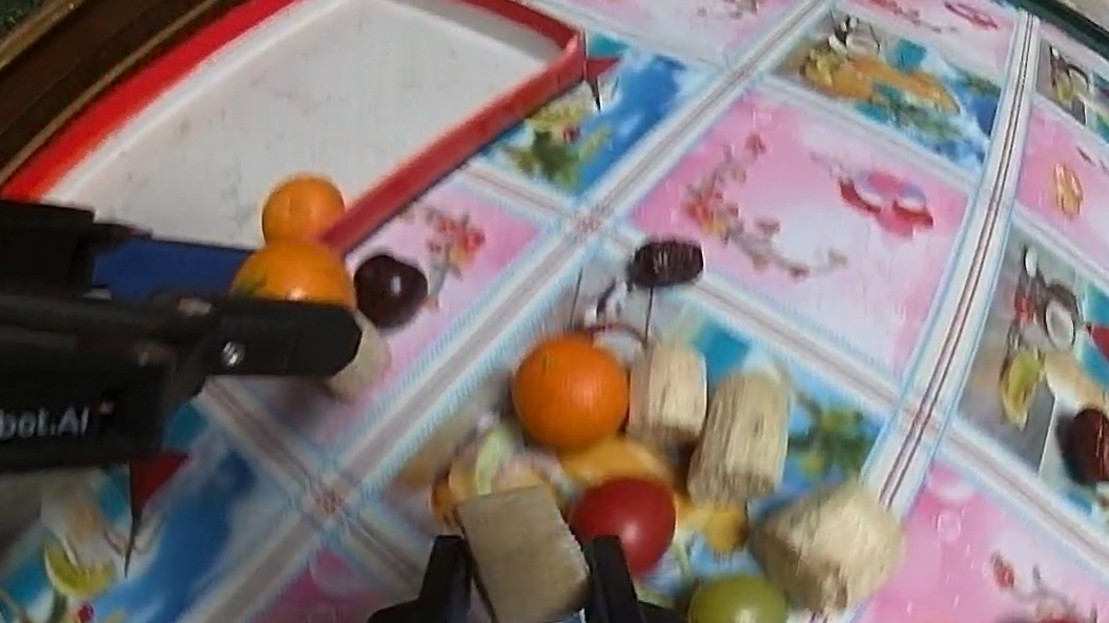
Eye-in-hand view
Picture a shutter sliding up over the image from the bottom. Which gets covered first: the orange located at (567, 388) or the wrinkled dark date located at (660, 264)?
The orange
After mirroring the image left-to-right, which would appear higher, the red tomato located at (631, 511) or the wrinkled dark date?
The wrinkled dark date
